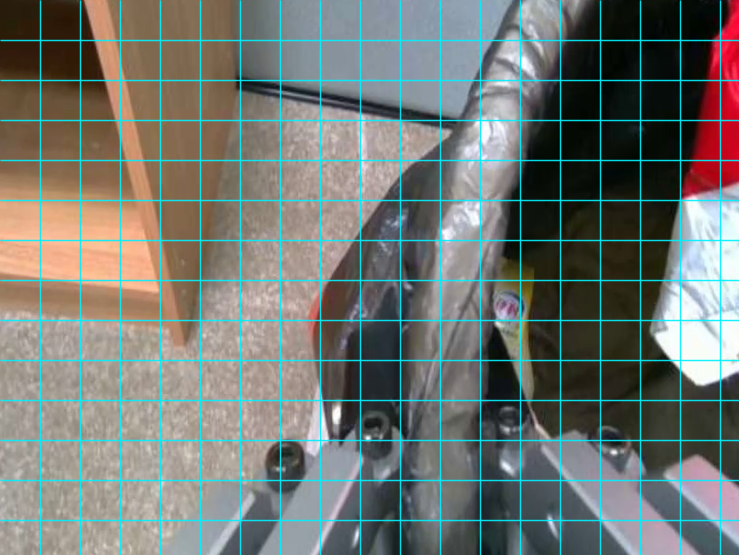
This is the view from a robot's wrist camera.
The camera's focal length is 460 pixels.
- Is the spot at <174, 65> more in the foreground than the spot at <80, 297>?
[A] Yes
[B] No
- [A]
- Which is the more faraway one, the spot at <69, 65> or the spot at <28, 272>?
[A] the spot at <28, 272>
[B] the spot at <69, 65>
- [B]
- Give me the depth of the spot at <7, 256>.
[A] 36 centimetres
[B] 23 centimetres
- [A]
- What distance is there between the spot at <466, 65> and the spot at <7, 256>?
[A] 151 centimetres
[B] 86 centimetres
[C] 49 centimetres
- [C]
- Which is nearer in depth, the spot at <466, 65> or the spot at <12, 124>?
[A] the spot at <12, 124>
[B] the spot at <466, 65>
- [A]
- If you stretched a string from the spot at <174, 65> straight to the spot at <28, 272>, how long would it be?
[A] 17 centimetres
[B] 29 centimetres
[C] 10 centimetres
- [A]
